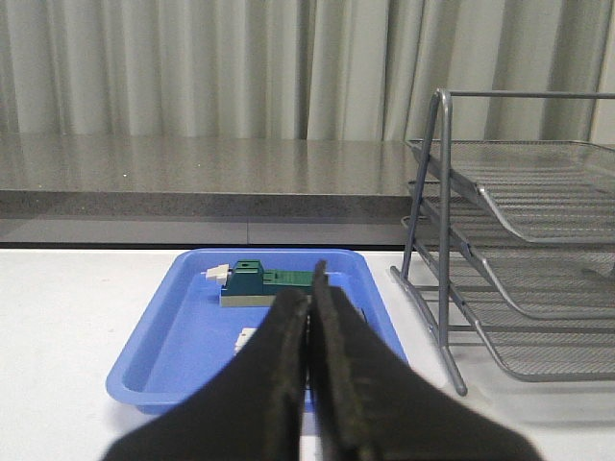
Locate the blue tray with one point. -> x=173, y=336
